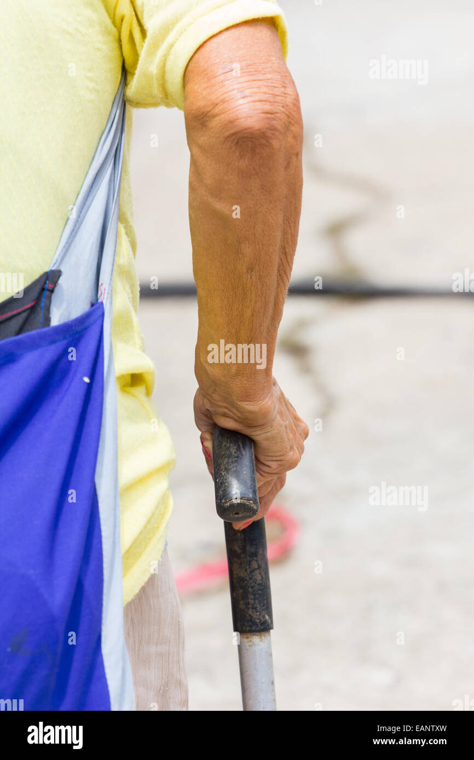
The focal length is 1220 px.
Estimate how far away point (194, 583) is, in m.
1.851
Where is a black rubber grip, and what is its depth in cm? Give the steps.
Location: (249, 578)
Edges: (246, 528), (253, 631)
Size in pixels = √((253 - 246)² + (631 - 528)²) = 103 px
Actual size ≈ 9.0 cm
Depth = focal length · actual size / size in pixels = 1220 · 9.0 / 103 = 106.6 cm
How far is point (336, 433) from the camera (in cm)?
224.3
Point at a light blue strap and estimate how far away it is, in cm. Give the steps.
Location: (73, 302)
Edges: (114, 707), (123, 74)
Size in pixels = √((123 - 114)² + (707 - 74)²) = 633 px
Actual size ≈ 45.9 cm
Depth = focal length · actual size / size in pixels = 1220 · 45.9 / 633 = 88.5 cm
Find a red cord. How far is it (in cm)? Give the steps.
Location: (220, 566)
Edges: (178, 590), (296, 522)
Size in pixels = √((296 - 178)² + (590 - 522)²) = 136 px
Actual size ≈ 21.2 cm
Depth = focal length · actual size / size in pixels = 1220 · 21.2 / 136 = 190.2 cm
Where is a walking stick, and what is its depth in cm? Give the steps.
Location: (247, 565)
Edges: (230, 431), (262, 709)
Size in pixels = √((262 - 230)² + (709 - 431)²) = 280 px
Actual size ≈ 24.4 cm
Depth = focal length · actual size / size in pixels = 1220 · 24.4 / 280 = 106.3 cm
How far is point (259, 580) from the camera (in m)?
1.061
